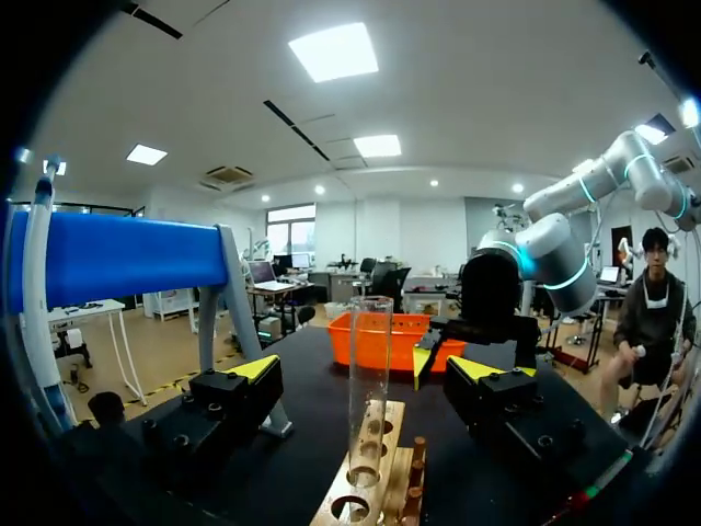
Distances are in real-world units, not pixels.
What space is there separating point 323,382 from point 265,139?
124.23 inches

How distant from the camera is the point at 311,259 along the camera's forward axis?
18.345ft

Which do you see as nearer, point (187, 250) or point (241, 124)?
point (187, 250)

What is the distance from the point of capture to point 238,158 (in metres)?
2.891

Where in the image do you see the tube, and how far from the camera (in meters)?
(371, 373), 0.103 meters

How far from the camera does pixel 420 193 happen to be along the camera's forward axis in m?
4.892

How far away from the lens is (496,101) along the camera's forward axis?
1598 mm

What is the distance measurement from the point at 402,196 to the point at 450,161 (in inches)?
74.02

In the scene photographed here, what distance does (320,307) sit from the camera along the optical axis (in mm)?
4780

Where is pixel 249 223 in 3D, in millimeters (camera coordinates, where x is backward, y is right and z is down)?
(-5612, -3027, -1381)

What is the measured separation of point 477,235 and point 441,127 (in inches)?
125.18

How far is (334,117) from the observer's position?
2214mm

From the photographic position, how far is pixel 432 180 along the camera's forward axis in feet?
13.214

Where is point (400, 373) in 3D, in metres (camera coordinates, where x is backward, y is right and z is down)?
(-0.439, 0.077, 0.200)

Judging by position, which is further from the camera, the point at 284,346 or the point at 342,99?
the point at 342,99

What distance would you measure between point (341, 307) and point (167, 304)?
3275 mm

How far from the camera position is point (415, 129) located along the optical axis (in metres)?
2.464

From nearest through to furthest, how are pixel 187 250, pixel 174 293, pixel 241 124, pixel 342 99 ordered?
pixel 187 250
pixel 342 99
pixel 241 124
pixel 174 293
